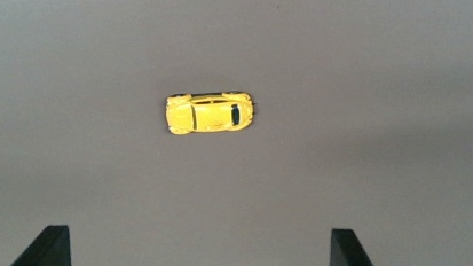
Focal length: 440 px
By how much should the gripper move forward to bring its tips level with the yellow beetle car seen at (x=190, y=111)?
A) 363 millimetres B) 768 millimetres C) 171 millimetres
A
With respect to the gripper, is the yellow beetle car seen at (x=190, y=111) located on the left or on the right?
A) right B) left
B
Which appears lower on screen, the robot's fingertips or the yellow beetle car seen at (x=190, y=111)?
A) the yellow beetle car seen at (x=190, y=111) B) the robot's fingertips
B
